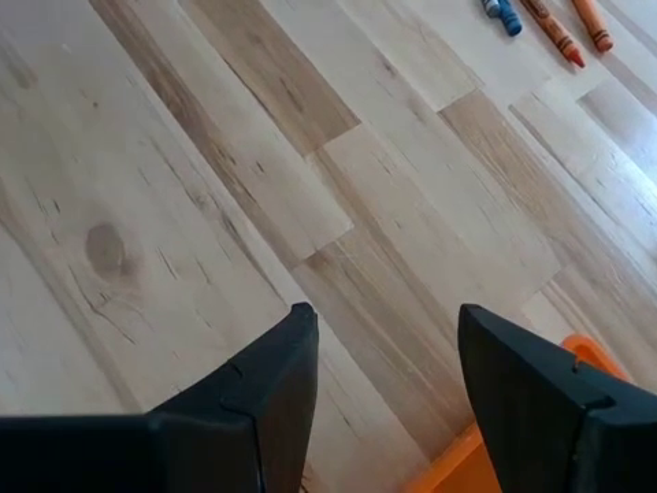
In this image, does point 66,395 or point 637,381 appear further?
point 637,381

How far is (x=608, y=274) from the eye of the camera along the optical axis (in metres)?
0.244

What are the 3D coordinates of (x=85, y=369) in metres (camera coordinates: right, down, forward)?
(-0.108, 0.055, 0.203)

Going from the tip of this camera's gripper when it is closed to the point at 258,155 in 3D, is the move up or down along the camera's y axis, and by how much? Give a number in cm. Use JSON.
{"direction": "up", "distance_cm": 6.9}

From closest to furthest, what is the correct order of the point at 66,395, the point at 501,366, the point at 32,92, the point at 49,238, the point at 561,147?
the point at 501,366 < the point at 66,395 < the point at 49,238 < the point at 32,92 < the point at 561,147

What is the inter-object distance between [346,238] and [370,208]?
0.074 ft

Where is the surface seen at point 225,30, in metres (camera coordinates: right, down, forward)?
(-0.063, -0.132, 0.274)

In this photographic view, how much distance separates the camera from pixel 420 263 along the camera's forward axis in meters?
0.236

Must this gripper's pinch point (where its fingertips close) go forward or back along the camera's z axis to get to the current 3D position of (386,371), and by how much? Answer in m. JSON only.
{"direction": "forward", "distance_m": 0.106}

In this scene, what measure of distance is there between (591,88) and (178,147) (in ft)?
0.888

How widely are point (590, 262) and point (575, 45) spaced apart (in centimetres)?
15.6

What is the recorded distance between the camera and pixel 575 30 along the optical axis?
1.010 feet

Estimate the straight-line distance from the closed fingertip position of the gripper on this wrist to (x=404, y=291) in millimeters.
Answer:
123

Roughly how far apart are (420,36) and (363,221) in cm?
14.2

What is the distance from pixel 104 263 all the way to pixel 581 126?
29.2 centimetres

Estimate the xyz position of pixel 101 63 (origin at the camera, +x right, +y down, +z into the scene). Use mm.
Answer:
(-128, -104, 257)

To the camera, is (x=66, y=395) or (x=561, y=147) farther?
(x=561, y=147)

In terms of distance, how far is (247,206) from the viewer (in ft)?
0.777

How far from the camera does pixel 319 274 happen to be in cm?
22.8

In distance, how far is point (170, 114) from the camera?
251mm

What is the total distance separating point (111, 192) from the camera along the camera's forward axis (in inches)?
9.12

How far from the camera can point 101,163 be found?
9.31 inches

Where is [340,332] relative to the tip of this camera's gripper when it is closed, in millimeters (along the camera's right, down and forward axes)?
(-11, 24, 111)

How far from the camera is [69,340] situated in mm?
206

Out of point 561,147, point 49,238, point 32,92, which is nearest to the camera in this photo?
point 49,238

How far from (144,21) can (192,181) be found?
0.112 m

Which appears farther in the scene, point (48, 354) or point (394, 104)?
point (394, 104)
